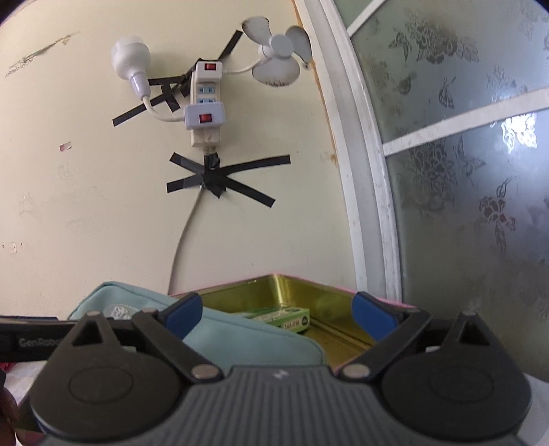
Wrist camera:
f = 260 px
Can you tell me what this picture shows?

A black gripper reaches toward an open box with an olive-coloured inside and a grey-green object at its front, with a white wall behind holding plugged-in devices and black tape, and a frosted, floral-patterned glass panel on the right.

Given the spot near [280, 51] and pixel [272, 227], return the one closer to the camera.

the spot near [280, 51]

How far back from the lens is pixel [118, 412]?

approx. 3.6 cm

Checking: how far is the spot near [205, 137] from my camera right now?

approx. 39.9 cm

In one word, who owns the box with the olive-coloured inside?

Unknown

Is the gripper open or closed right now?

The gripper is open, with a gap between its two black fingers.

